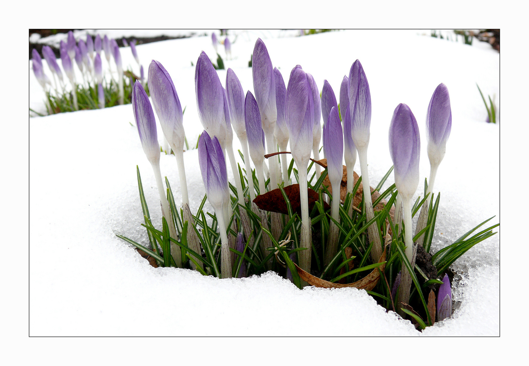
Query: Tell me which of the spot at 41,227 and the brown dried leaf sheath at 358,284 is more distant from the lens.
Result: The spot at 41,227
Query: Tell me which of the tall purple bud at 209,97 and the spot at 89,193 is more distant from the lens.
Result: The spot at 89,193
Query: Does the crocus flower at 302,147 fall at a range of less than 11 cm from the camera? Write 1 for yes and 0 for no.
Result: 0
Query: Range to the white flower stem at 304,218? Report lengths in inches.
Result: Approximately 9.0 in
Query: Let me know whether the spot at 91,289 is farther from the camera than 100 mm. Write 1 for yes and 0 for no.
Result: 1
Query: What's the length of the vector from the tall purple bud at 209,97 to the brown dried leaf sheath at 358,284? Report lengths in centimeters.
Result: Approximately 11.8 cm
